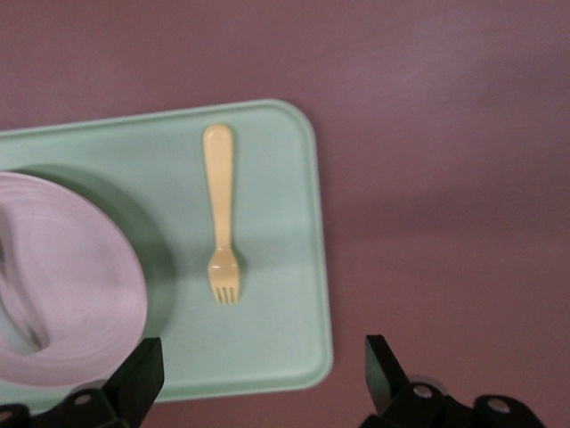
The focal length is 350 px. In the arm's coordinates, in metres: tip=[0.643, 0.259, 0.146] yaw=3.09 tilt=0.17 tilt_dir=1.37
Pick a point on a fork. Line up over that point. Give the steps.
Fork: at (218, 138)
Spot straight below the gripper: (277, 238)
Offset right in the picture ≈ -0.044 m
Offset up in the picture ≈ 0.086 m
Picture right, in the arm's axes = (cos(yaw), sin(yaw)) = (cos(3.09), sin(3.09)) = (-0.999, 0.052)
Picture up, in the arm's axes = (-sin(yaw), cos(yaw)) = (-0.052, -0.999)
Move = offset right · picture right + offset up · picture up = -0.044 · (-0.999, 0.052) + 0.086 · (-0.052, -0.999) = (0.039, -0.088) m
New position = tip + move = (0.643, 0.259) + (0.039, -0.088) = (0.682, 0.171) m
Distance to move = √(0.039² + (-0.088)²) = 0.096 m
Lined up before moving (within 0.02 m)? 0.096 ≥ 0.02, so no
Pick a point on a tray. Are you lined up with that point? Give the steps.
Tray: at (137, 165)
Spot straight below the gripper: (277, 238)
Offset right in the picture ≈ -0.113 m
Offset up in the picture ≈ 0.064 m
Picture right, in the arm's axes = (cos(yaw), sin(yaw)) = (cos(3.09), sin(3.09)) = (-0.999, 0.052)
Picture up, in the arm's axes = (-sin(yaw), cos(yaw)) = (-0.052, -0.999)
Move = offset right · picture right + offset up · picture up = -0.113 · (-0.999, 0.052) + 0.064 · (-0.052, -0.999) = (0.110, -0.070) m
New position = tip + move = (0.643, 0.259) + (0.110, -0.070) = (0.753, 0.189) m
Distance to move = √(0.110² + (-0.070)²) = 0.130 m
Lined up (within 0.02 m)? 0.130 ≥ 0.02, so no
